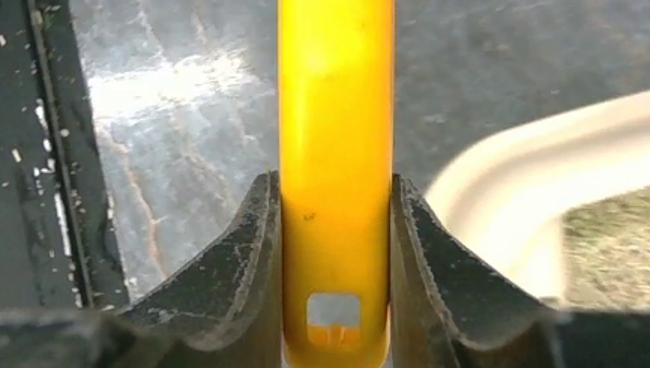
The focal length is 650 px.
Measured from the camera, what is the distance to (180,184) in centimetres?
34.5

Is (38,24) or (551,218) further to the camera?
(38,24)

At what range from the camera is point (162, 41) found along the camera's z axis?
0.347 m

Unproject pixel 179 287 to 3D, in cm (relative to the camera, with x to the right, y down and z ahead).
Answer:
(-1.9, 1.4, 8.9)

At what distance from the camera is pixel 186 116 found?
0.347 meters

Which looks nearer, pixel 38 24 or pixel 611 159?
pixel 611 159

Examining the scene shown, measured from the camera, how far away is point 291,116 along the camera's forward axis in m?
0.123

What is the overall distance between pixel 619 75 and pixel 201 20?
0.243m

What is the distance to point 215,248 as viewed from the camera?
0.104 m

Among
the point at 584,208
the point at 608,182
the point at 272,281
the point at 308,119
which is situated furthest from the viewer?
the point at 584,208

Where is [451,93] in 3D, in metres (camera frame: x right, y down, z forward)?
(0.071, -0.051, 0.360)

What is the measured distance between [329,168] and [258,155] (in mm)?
228

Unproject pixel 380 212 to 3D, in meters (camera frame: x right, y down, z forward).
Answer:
(0.011, 0.005, 0.127)

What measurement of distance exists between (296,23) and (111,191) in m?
0.248

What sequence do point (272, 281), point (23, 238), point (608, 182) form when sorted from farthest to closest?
point (23, 238)
point (608, 182)
point (272, 281)

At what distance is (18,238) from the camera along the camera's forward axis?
334 mm

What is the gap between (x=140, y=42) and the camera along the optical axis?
1.135 ft

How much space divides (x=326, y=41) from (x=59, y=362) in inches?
3.56

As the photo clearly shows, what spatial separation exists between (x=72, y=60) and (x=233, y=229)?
271 mm

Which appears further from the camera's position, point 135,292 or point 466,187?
point 135,292

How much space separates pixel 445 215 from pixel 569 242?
123mm

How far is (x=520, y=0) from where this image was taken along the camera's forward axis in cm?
36.7

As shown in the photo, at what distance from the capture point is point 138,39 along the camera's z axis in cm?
34.6
